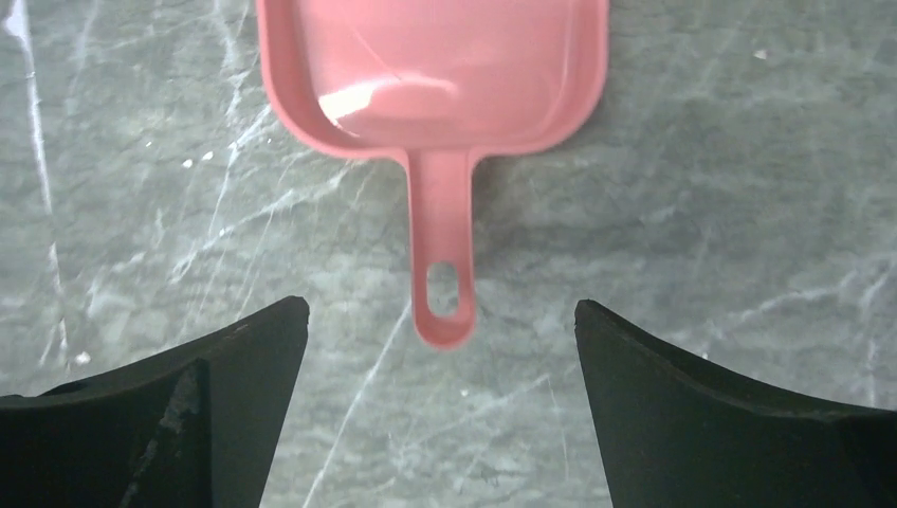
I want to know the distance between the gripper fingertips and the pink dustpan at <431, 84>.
11.3 centimetres in a straight line.
